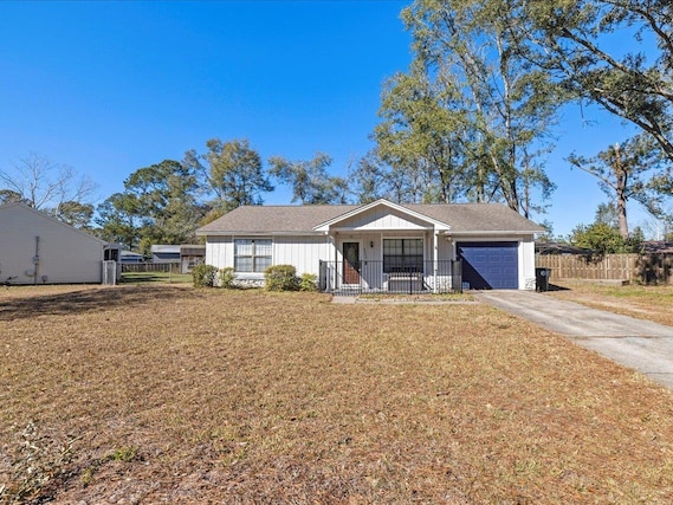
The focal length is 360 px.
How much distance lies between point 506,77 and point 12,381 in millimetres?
28866

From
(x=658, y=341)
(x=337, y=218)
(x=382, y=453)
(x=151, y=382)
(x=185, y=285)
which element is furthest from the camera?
(x=185, y=285)

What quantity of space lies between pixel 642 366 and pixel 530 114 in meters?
22.9

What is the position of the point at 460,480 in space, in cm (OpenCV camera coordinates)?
(89, 163, 251)

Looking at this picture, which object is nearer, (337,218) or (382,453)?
(382,453)

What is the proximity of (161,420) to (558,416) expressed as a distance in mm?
3990

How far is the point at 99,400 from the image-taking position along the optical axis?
4.13m

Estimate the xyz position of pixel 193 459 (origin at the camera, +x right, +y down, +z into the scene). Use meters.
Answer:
(-1.14, 1.65, 2.89)

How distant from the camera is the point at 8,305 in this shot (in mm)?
12072

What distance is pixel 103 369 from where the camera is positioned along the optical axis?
17.2 feet

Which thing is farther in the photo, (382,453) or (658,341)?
(658,341)

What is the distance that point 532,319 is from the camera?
8.59 m

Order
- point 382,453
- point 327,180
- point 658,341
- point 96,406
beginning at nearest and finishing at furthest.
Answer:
point 382,453
point 96,406
point 658,341
point 327,180

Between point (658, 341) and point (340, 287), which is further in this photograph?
point (340, 287)

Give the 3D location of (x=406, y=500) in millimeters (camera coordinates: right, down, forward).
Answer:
(462, 1634, 2324)

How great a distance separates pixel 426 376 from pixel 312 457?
2341 millimetres

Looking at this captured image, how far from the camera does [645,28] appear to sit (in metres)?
15.0

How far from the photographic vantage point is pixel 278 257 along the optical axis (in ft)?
53.6

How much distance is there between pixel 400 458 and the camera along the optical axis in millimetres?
2832

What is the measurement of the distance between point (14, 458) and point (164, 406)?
1229 millimetres

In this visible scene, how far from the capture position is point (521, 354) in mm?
5694

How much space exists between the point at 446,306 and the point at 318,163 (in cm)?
3216

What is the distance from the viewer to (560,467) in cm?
265
